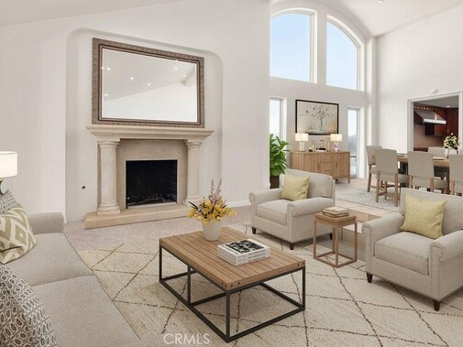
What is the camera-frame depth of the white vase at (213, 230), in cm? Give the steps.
Edge pixels: (212, 220), (212, 241)
Actual size across the line of sight ≈ 18.4 cm
Size in the image = 241 - 220 = 21 px
Focal length ≈ 330 px
Depth = focal length * actual size / size in the image = 330 * 18.4 / 21 = 289.1 cm
